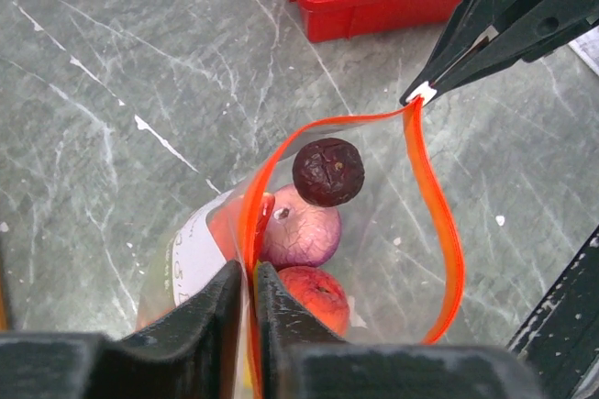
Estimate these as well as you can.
Where's the red tray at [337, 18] relative to the claw, left or right?

right

What is the forward (approach-axis) distance from the jaw tips to the red tray?

353 mm

